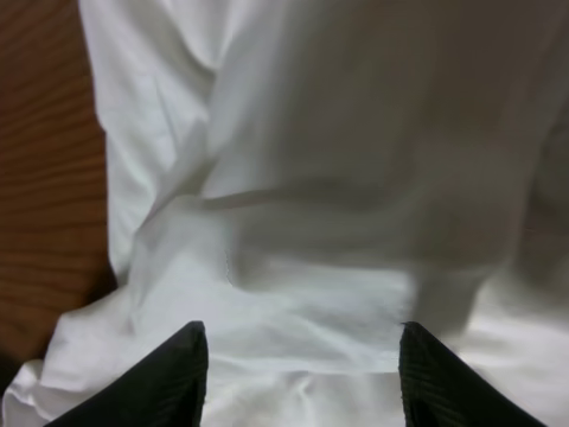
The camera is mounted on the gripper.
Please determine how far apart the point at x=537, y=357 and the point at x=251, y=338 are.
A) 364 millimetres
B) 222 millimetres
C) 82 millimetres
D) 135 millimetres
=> C)
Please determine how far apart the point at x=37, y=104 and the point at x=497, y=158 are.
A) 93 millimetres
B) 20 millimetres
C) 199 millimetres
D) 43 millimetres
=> C)
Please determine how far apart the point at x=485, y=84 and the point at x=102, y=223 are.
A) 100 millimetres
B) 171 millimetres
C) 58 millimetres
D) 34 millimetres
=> B)
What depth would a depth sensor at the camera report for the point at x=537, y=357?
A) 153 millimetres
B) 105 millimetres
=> B)
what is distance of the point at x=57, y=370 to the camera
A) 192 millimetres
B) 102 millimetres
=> A)
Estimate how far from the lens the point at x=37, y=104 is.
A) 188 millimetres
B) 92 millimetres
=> A)
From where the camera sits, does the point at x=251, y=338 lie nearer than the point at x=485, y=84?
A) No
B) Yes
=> A)
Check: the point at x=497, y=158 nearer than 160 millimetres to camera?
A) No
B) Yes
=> B)
